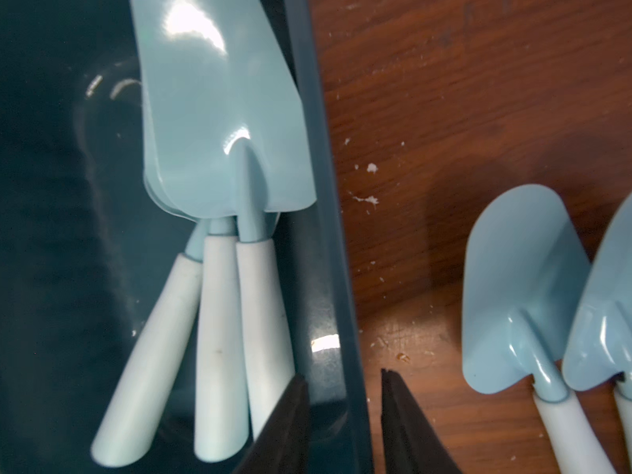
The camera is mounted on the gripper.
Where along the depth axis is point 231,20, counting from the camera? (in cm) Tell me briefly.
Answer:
The range from the camera to point 231,20 is 10.7 cm.
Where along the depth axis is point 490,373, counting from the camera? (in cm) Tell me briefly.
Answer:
The range from the camera to point 490,373 is 13.4 cm.
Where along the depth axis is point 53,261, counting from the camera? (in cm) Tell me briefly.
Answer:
The range from the camera to point 53,261 is 14.4 cm.
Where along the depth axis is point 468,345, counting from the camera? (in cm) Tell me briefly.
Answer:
The range from the camera to point 468,345 is 13.4 cm.
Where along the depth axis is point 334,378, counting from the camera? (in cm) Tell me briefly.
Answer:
The range from the camera to point 334,378 is 15.4 cm.
